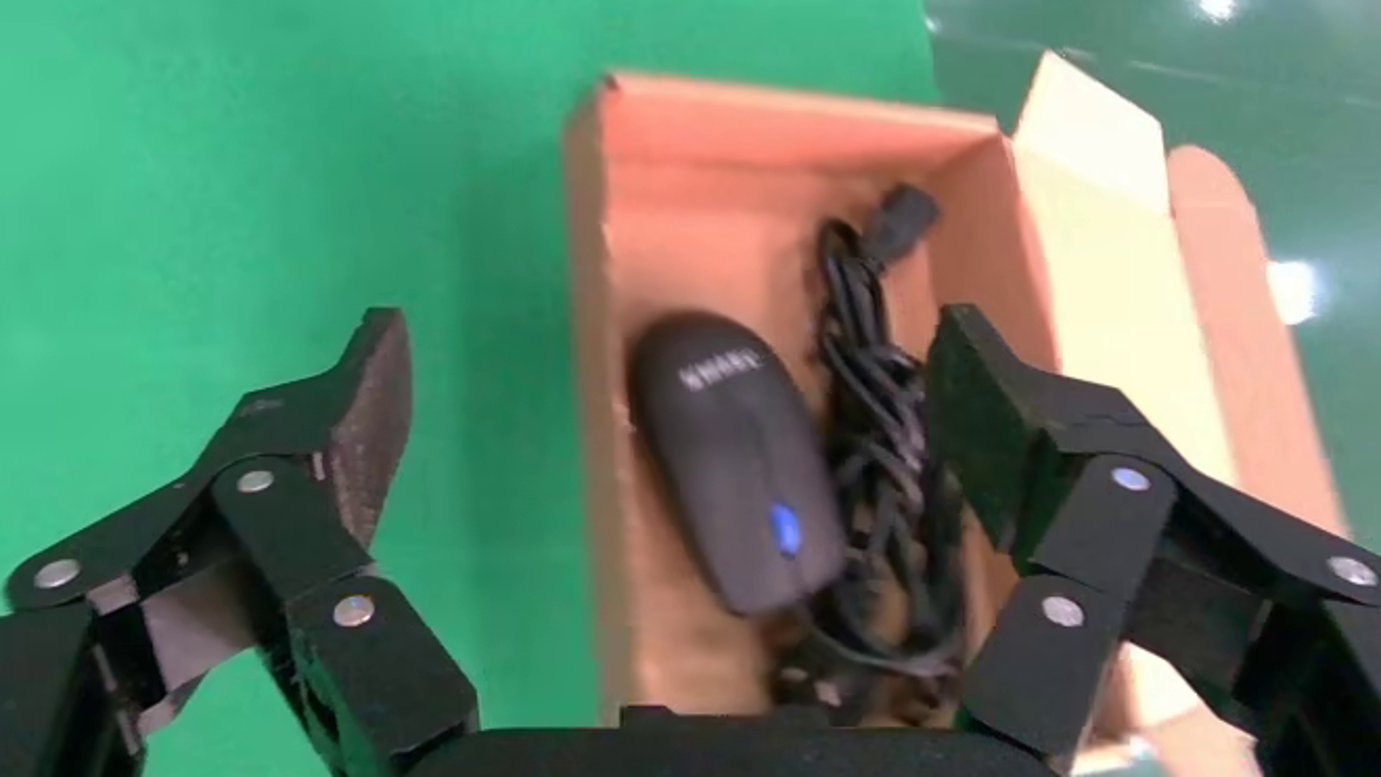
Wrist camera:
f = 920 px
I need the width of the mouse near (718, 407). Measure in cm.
Approximately 5.7cm

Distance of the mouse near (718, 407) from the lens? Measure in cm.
Approximately 30.2cm

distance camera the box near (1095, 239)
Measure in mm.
Approximately 408mm

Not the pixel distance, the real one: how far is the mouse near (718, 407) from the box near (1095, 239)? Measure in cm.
Approximately 21.9cm

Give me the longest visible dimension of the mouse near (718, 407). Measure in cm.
Approximately 10.5cm

